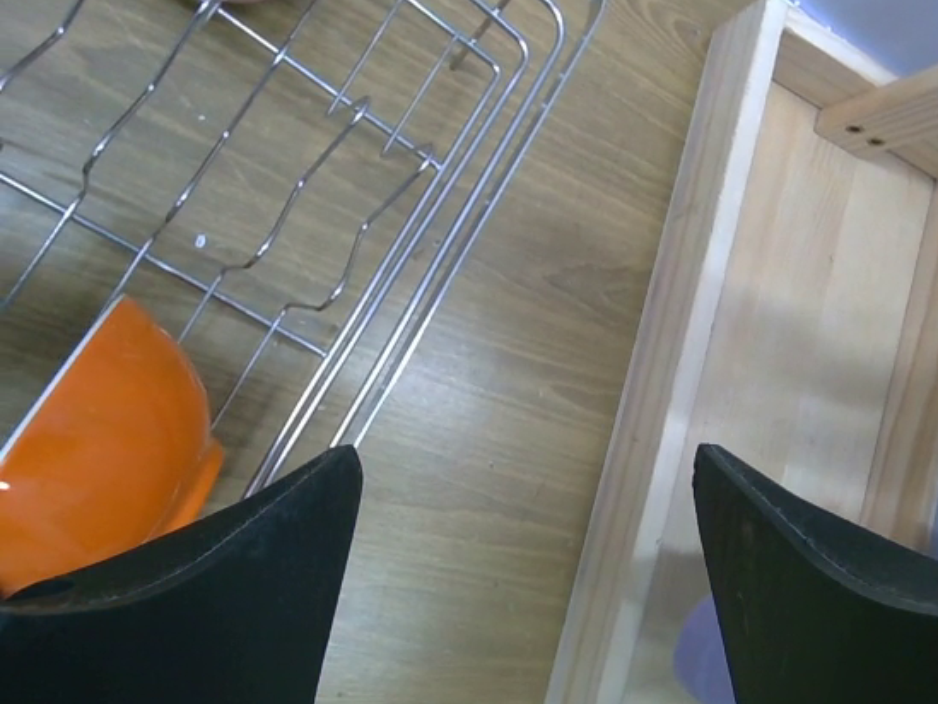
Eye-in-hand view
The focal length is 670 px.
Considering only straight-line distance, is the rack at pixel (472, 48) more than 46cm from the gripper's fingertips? no
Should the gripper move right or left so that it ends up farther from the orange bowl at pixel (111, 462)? right
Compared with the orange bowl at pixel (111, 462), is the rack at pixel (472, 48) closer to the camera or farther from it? farther
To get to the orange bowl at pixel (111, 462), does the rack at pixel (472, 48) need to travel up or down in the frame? down
